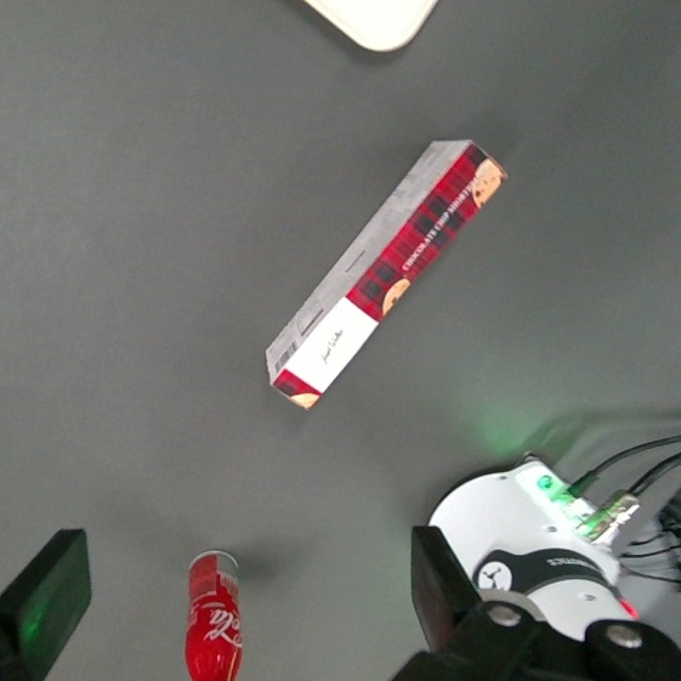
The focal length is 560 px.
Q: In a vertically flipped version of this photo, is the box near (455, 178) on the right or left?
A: Right
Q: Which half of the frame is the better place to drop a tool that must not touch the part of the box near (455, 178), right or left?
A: Left
